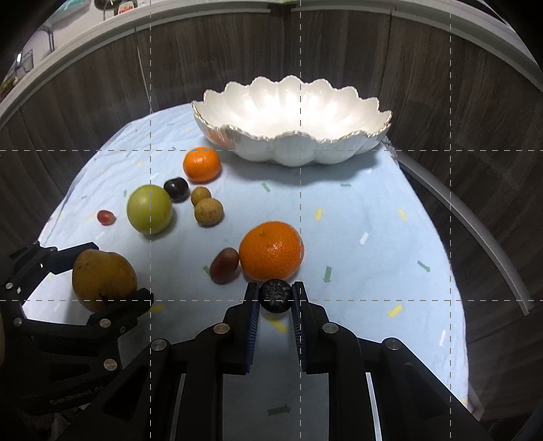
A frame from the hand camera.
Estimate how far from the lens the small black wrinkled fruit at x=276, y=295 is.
~11.5 cm
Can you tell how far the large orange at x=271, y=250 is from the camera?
~13.4 cm
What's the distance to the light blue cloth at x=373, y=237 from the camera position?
~18.0 cm
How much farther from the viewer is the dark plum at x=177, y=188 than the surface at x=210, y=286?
~4.8 cm
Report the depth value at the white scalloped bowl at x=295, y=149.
~18.1 cm
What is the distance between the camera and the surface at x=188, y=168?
~21.6 cm
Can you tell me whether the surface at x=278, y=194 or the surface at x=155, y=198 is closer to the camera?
the surface at x=155, y=198
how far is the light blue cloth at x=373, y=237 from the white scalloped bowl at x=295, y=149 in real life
~10.9 cm
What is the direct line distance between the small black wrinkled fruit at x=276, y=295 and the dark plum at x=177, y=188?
~16.0 cm
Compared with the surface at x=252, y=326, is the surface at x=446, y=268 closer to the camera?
no
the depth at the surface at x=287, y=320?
~13.7 cm
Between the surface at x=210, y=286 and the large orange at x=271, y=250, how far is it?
~6.1 cm
